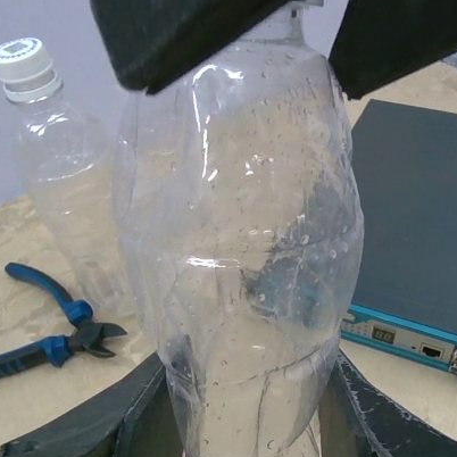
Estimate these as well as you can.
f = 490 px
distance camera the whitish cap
around 0.266m
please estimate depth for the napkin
I can't answer that: there isn't a napkin in the photo.
